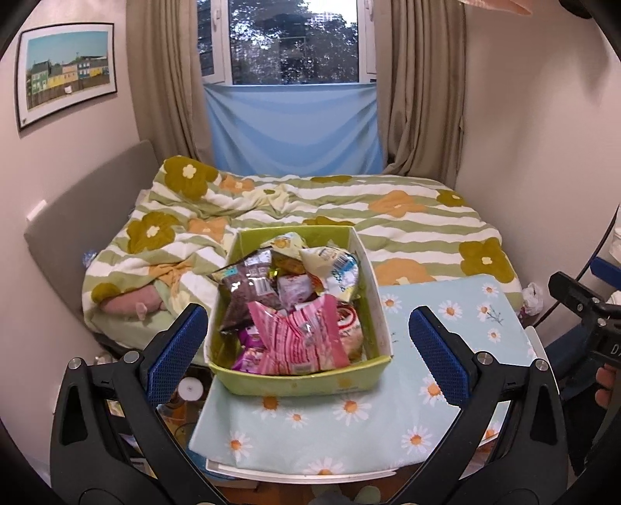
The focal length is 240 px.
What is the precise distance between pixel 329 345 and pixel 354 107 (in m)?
1.543

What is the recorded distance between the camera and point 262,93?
135.1 centimetres

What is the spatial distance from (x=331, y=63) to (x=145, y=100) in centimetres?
126.5

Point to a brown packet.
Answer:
(248, 295)

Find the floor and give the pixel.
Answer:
(271, 493)

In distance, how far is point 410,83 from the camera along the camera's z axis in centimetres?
108.2

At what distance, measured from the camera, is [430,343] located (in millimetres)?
92

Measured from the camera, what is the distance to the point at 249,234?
1.648 feet

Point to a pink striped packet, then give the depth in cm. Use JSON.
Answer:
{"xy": [299, 342], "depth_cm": 27.3}

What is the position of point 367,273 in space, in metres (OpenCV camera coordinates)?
(0.107, 0.059, 0.435)

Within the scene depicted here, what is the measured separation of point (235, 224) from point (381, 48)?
134.4cm

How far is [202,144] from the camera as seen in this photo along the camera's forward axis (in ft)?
4.502

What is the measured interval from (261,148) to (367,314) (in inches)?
58.01

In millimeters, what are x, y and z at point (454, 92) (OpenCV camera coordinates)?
(953, -987, 1134)

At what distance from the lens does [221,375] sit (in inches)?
10.75

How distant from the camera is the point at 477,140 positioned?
1.146 metres

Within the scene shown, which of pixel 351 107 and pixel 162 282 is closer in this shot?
pixel 162 282

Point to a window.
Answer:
(295, 43)

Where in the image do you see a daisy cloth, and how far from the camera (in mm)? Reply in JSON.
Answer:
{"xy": [349, 427], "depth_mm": 294}

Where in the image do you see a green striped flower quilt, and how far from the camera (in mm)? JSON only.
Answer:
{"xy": [311, 210], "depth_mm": 1180}

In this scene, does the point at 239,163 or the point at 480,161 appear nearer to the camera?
the point at 480,161

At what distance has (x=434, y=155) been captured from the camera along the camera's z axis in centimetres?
140.5
